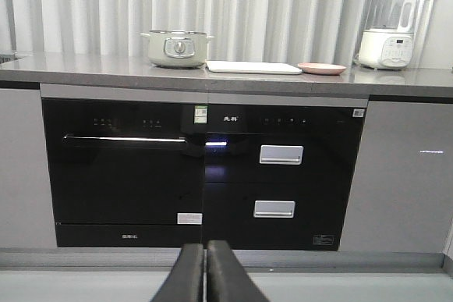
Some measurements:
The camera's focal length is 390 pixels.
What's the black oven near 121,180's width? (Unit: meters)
About 0.567 m
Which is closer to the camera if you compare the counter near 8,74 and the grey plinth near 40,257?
The counter
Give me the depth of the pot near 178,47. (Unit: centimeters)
About 157.4 cm
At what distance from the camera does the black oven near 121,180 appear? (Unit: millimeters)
About 1469 mm
